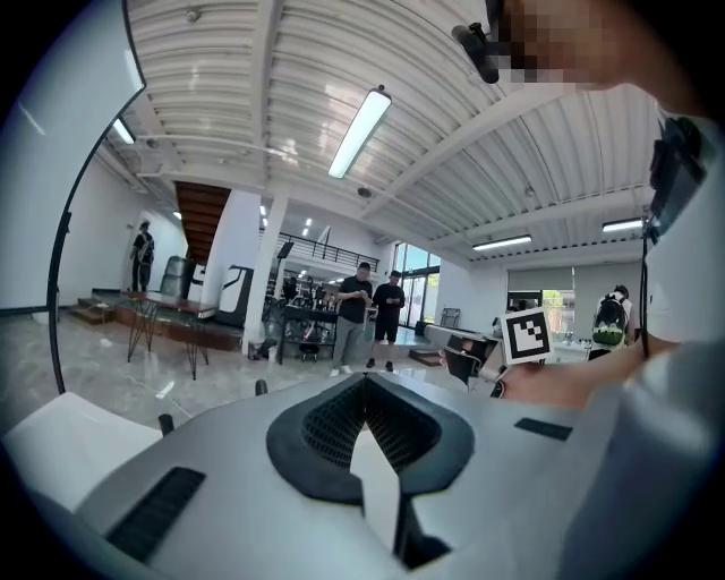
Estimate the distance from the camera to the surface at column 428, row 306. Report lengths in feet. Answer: 18.4 ft.
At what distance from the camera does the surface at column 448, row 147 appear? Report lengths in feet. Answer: 4.4 ft.
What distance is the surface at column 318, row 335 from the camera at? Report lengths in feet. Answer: 9.8 ft.
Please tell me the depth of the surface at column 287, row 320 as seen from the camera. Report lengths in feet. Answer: 8.0 ft.
